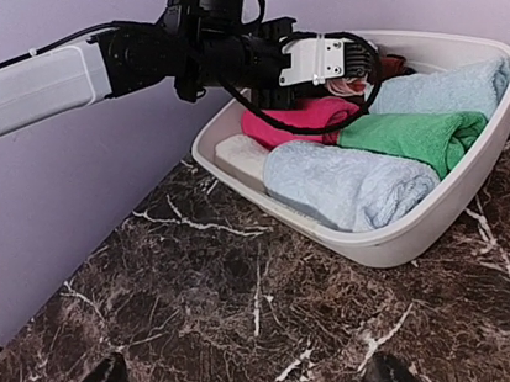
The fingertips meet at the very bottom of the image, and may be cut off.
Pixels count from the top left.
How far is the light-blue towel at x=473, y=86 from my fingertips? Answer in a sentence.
It's 33.3 centimetres.
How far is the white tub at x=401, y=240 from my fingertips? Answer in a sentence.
It's 23.3 centimetres.
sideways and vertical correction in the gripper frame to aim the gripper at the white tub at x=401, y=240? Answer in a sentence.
Go 11.4 centimetres right and 9.4 centimetres down.
